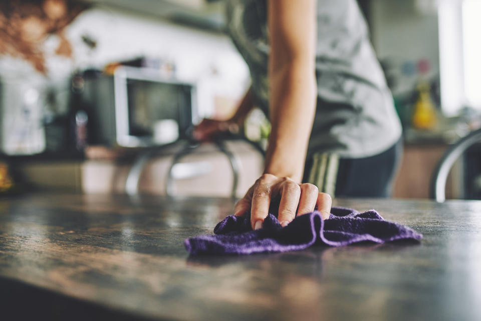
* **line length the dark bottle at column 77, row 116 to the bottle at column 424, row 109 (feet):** 5.2
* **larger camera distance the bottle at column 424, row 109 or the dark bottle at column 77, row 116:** bottle
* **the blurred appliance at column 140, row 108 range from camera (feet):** 7.7
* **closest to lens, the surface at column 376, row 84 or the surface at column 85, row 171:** surface at column 376, row 84
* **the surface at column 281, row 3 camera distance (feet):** 3.5
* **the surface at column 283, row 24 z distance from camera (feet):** 3.5
